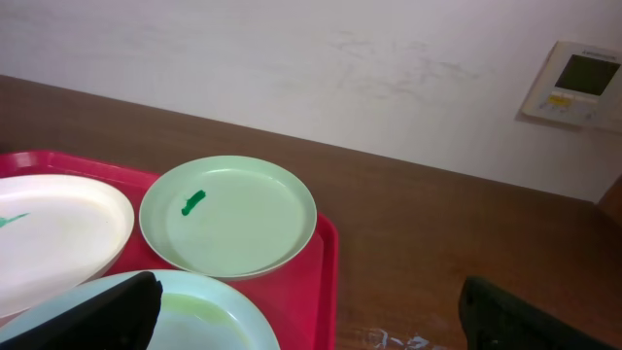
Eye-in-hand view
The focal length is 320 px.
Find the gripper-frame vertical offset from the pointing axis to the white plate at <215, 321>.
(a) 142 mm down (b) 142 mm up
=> (a) 142 mm down
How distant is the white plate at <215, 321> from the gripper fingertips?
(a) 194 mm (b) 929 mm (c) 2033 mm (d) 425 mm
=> (a) 194 mm
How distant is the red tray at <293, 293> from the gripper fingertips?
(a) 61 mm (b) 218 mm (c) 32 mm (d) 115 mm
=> (b) 218 mm
